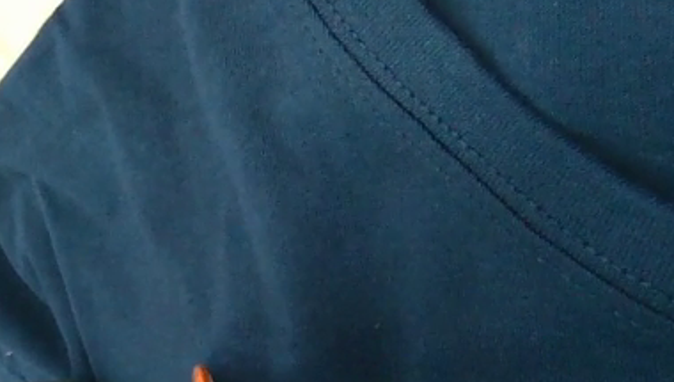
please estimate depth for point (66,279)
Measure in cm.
About 21.1 cm from the camera.
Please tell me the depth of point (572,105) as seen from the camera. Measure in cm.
11.3 cm.
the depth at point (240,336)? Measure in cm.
Looks like 16.7 cm.
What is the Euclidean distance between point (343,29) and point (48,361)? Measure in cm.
Close to 15.5 cm.
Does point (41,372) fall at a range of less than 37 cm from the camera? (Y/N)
Y.
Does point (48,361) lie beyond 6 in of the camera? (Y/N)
Y.
